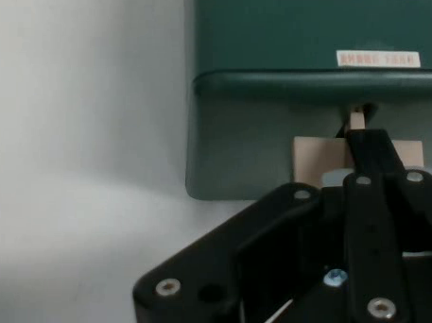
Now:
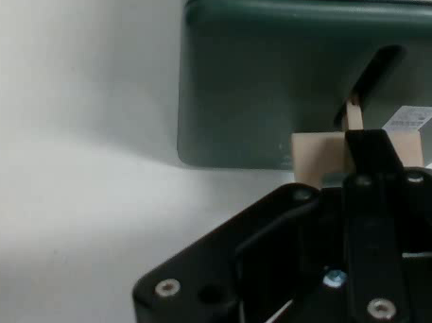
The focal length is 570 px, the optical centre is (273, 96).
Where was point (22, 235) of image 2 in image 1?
[50, 272]
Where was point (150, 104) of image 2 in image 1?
[159, 145]
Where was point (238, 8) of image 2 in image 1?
[237, 81]
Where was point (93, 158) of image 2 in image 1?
[109, 198]
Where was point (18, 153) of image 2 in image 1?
[42, 197]
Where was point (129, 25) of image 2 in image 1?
[137, 73]
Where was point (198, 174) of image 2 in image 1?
[204, 207]
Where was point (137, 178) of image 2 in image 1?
[150, 214]
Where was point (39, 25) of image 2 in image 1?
[55, 78]
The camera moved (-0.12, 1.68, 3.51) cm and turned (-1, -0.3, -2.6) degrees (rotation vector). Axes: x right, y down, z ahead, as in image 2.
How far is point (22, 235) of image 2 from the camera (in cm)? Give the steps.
Same point in image 1: (50, 272)
Lens distortion: small
With the camera's turn undone = (50, 272) rotated by (1, 0.3, 2.6) degrees = (47, 251)
Disparity in x = 47 - 22 = 25 px
Pixels from centre = 47 - 273 = -226 px
Depth = (focal length × move right - pixels from centre × move ahead) / disparity = (570 × (-0.12) - (-226) × 3.51) / 25 = (-68.4 - (-793.26)) / 25 = 724.86 / 25 = 29.0 cm
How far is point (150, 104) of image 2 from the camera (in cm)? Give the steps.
Same point in image 1: (159, 145)
Lens distortion: small
With the camera's turn undone = (159, 145) rotated by (1, 0.3, 2.6) degrees = (160, 130)
Disparity in y = 130 - 104 = 26 px
Pixels from centre = 130 - 96 = 34 px
Depth = (focal length × move down - pixels from centre × move ahead) / disparity = (570 × 1.68 - 34 × 3.51) / 26 = (957.6 - 119.34) / 26 = 838.26 / 26 = 32.2 cm
